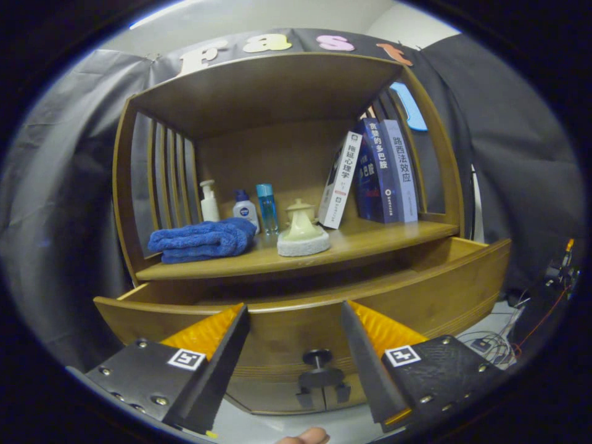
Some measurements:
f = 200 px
Prompt: Camera distance of the spot at (281, 86)?
Response: Close to 35.1 centimeters.

Prompt: I want to know how far the folded blue towel near (201, 240) is from the camera.
Response: It's 28.7 centimeters away.

Prompt: Along the camera's optical axis, how much farther is the spot at (253, 246) than the white sponge near (302, 234)?
Response: My estimate is 10.2 centimeters.

Prompt: Estimate the camera's range to the countertop near (378, 240).
Response: Close to 28.0 centimeters.

